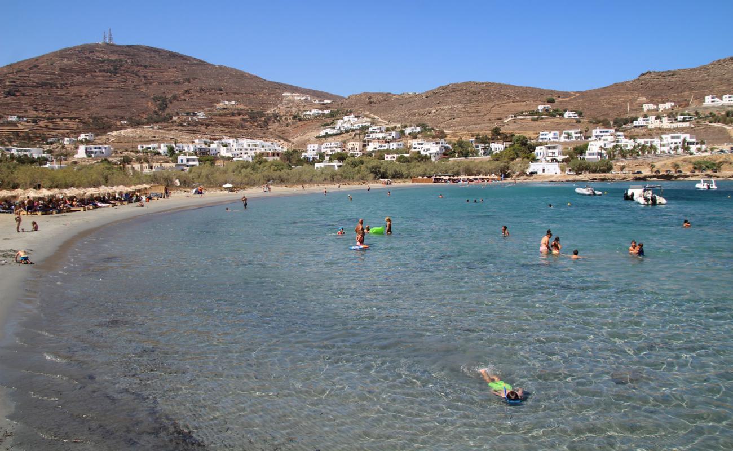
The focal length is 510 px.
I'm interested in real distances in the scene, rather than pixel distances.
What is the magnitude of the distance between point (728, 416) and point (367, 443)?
5236 millimetres

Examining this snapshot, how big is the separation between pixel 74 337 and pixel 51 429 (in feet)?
13.7

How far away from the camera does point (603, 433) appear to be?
7.01 m

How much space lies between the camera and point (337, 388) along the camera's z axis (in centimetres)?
838

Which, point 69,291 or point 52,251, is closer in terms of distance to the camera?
point 69,291

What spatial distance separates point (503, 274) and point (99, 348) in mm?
12147

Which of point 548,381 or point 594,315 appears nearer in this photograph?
point 548,381

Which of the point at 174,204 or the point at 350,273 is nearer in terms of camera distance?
the point at 350,273

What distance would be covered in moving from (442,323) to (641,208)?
3906 cm

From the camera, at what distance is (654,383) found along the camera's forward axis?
845 centimetres

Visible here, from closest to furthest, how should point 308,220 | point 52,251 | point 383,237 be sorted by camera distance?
point 52,251
point 383,237
point 308,220

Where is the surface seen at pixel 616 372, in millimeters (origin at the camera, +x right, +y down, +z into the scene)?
(4332, 2550, 8914)

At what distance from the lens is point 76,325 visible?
11.5m

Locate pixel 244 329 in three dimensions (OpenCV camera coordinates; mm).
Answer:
(-2694, 2306, 11383)

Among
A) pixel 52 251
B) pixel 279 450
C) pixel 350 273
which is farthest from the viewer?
pixel 52 251

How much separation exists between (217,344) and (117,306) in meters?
4.43

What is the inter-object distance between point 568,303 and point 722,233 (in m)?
19.7

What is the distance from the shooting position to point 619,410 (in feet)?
25.0

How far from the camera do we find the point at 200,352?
991 cm

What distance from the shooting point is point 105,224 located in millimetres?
31922

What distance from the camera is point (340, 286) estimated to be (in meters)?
15.6

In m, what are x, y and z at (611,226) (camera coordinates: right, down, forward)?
(14.84, 0.05, 31.09)

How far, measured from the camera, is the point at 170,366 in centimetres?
920
